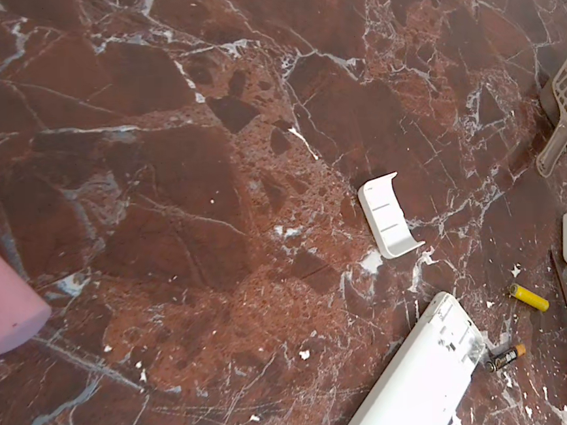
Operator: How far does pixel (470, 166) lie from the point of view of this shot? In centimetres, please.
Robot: I'd estimate 37.5 centimetres.
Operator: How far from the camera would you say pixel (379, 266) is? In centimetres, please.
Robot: Approximately 30.7 centimetres.
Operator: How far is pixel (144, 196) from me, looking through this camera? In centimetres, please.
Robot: Roughly 26.1 centimetres from the viewpoint.
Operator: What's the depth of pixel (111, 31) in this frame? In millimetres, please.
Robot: I'd estimate 281 millimetres.
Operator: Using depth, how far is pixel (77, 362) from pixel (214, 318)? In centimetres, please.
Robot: Close to 6.3 centimetres.
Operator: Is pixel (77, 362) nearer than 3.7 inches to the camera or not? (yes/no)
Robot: no
